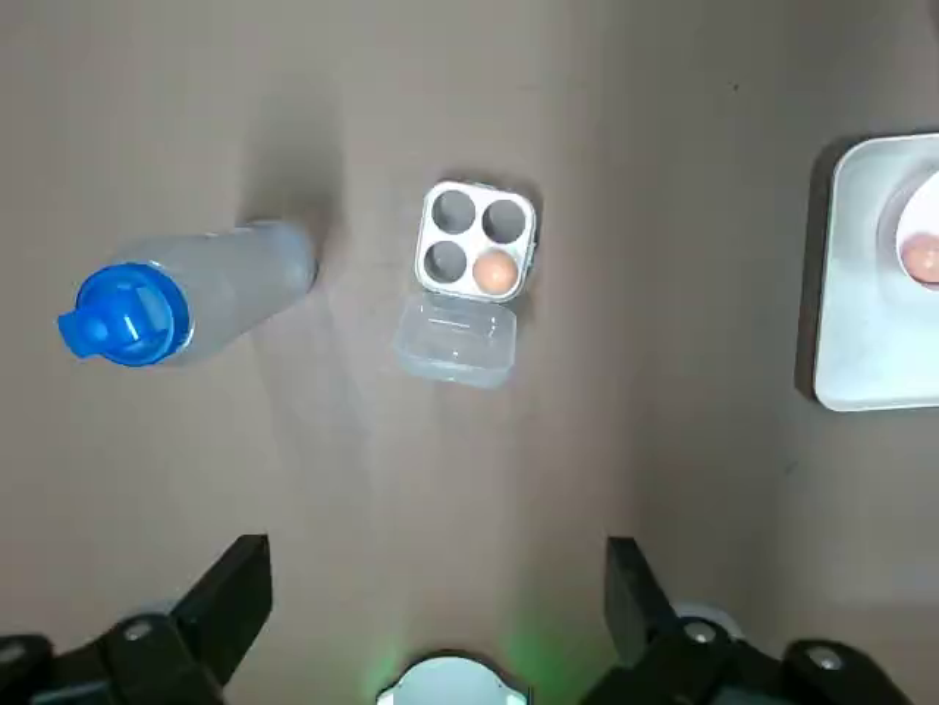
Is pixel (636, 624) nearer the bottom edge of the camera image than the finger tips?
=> Yes
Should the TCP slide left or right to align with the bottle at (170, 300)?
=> Left
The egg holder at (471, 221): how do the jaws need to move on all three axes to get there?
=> 0.1 cm to the right / 13.3 cm up / 40.7 cm forward
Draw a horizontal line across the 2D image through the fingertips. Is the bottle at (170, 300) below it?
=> No
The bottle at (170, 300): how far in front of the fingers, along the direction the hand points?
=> 19.6 cm
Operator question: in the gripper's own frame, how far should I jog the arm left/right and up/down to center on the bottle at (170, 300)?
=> 17.9 cm to the left / 6.3 cm up
